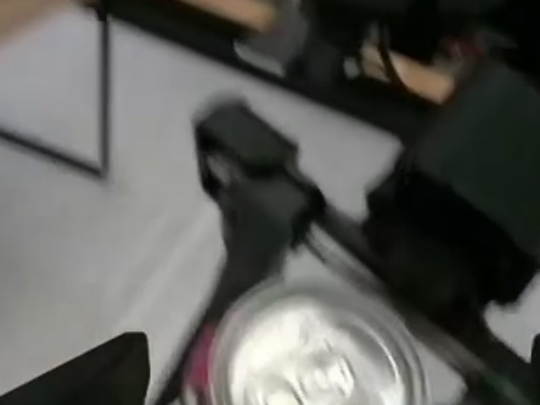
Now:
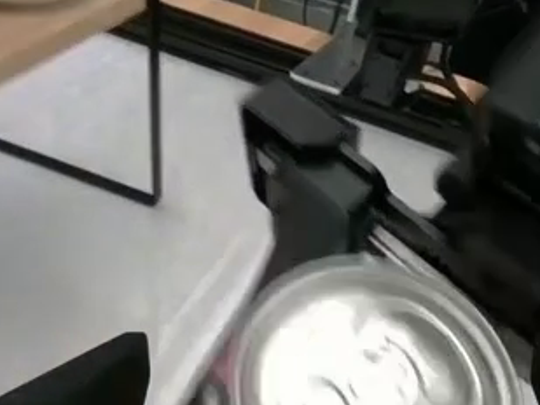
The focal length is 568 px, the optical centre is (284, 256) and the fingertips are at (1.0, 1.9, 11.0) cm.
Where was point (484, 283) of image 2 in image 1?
[406, 282]
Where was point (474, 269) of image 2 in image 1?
[398, 272]
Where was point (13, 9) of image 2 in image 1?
out of view
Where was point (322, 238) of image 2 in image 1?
[269, 243]
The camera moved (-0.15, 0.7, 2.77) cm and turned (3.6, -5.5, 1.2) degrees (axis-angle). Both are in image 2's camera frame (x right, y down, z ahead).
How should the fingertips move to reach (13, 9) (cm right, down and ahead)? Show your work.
In image 1: out of view, so can't triangulate
Estimated depth ≈ 24.6 cm
Right of the camera ≈ -11.9 cm
Down from the camera ≈ -10.9 cm
Offset = (right, down, depth) - fingertips = (-11.9, -10.9, 24.6) - (1.0, 1.9, 11.0) = (-12.9, -12.8, 13.6) cm
Between the fingers? no
